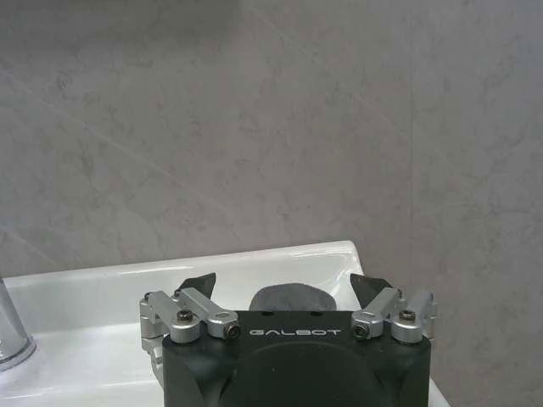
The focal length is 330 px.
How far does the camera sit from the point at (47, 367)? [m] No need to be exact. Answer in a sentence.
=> Measured from the camera, the point at (47, 367) is 0.34 metres away.
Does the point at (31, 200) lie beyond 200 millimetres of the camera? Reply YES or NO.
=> YES
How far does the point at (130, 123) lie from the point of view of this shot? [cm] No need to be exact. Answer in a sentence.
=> The depth of the point at (130, 123) is 37 centimetres.
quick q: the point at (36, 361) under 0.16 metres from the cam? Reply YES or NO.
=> NO
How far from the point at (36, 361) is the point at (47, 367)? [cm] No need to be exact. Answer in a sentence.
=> The Euclidean distance from the point at (47, 367) to the point at (36, 361) measures 2 centimetres.
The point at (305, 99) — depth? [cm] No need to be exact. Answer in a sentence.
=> From the viewpoint of this photo, the point at (305, 99) is 37 centimetres away.
